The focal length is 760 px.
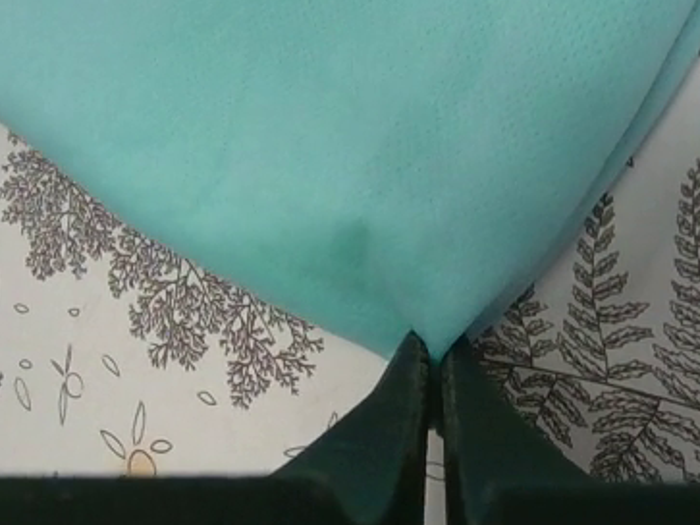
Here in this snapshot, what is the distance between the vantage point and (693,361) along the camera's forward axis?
0.128 metres

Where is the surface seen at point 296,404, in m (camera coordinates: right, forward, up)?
(-0.012, 0.173, -0.032)

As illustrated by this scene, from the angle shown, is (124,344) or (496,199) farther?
(124,344)

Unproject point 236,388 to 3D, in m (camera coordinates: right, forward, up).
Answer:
(-0.026, 0.182, -0.029)

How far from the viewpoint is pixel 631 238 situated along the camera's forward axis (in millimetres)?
134

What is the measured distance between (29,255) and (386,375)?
0.141 meters

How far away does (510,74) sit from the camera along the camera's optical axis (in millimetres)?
137

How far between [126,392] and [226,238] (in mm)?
55

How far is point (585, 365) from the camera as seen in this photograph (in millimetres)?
138

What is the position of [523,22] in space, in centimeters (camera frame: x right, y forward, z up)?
(3.2, 13.6, 4.4)

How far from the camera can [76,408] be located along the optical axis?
0.211 meters

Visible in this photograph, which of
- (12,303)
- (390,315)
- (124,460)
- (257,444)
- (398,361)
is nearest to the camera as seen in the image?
(398,361)

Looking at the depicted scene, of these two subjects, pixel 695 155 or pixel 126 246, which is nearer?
pixel 695 155

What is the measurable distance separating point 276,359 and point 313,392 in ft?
0.040

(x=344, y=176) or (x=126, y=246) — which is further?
(x=126, y=246)

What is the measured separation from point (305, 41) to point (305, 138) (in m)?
0.021

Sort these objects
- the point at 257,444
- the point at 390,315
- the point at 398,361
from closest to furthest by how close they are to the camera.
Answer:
the point at 398,361 → the point at 390,315 → the point at 257,444

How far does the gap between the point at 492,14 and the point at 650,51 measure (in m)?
0.031

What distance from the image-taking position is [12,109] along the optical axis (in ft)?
0.714

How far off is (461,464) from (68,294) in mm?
157

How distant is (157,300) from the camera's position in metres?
0.196

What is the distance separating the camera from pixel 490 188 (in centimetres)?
13.9

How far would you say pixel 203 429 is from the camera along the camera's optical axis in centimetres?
18.7
